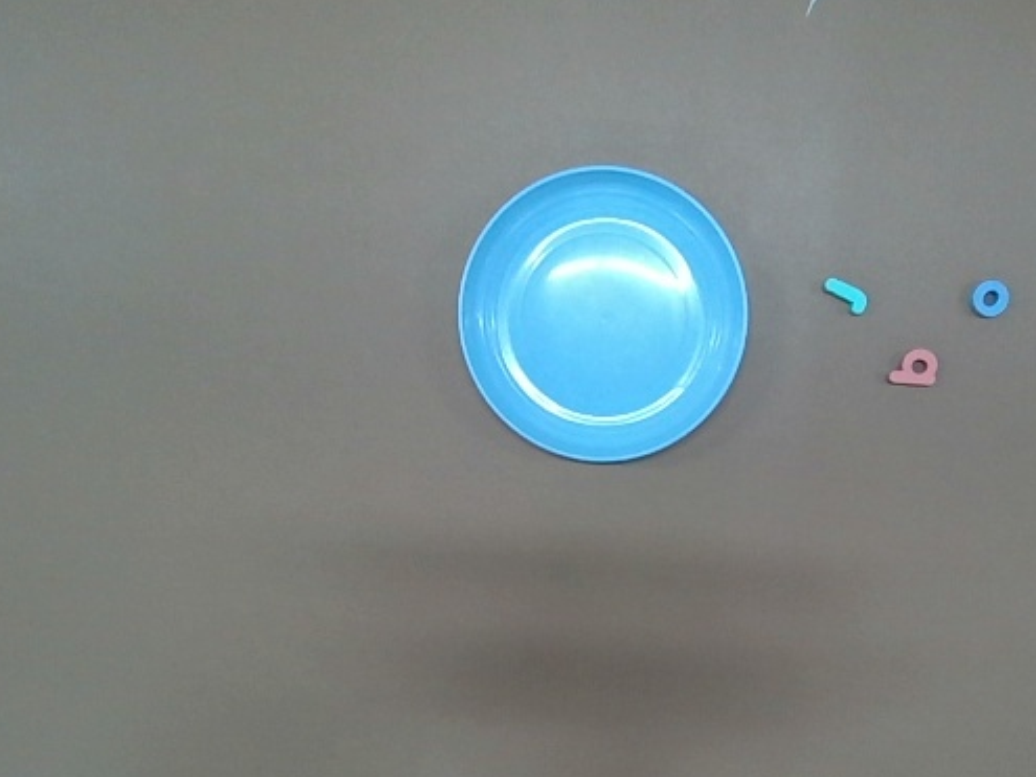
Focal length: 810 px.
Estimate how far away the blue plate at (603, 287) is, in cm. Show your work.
Actual size ≈ 19.9 cm
Edge pixels: (602, 166), (602, 461)
Size in pixels = 461 − 166 = 295 px
Depth = focal length × actual size / size in pixels = 810 × 19.9 / 295 = 54.6 cm
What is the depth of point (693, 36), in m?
0.542
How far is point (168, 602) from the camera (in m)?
0.616
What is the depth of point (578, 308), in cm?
56.9
